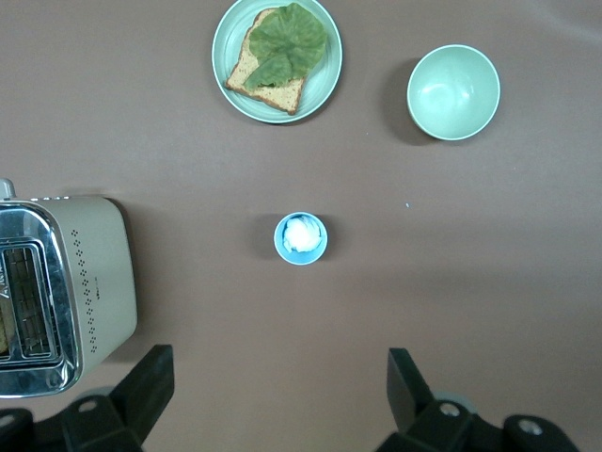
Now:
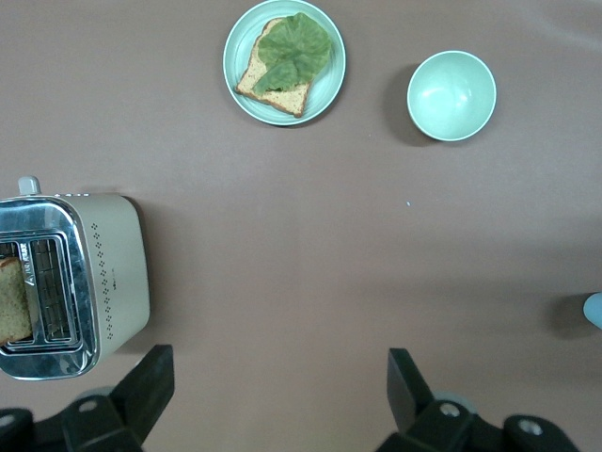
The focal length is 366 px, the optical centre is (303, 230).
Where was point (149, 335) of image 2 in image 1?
[136, 344]
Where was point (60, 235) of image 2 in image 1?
[37, 244]
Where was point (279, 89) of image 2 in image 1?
[272, 85]
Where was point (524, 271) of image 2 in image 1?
[525, 274]
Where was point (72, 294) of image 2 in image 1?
[51, 306]
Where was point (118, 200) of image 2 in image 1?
[102, 202]
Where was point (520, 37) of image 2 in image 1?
[525, 30]
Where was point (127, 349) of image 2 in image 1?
[114, 360]
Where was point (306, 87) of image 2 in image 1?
[300, 82]
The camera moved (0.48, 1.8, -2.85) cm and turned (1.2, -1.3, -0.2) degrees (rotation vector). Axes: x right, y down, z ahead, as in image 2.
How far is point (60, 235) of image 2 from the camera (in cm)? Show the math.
Same point in image 1: (37, 244)
Lens distortion: small
Without the rotation = (37, 244) rotated by (-1.2, 1.3, 0.2) degrees = (49, 250)
Disparity in y = 250 - 235 = 15 px
Pixels from centre = 250 - 230 = 20 px
Depth = (focal length * move down - pixels from centre * move ahead) / disparity = (366 * 1.8 - 20 * (-2.85)) / 15 = (658.8 - (-57)) / 15 = 715.8 / 15 = 47.7 cm
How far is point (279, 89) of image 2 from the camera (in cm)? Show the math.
Same point in image 1: (272, 85)
Lens distortion: small
Without the rotation = (272, 85) rotated by (-1.2, 1.3, 0.2) degrees = (281, 94)
Disparity in y = 94 - 89 = 5 px, too small to triangulate
Depth by eye ~ 58.7 cm
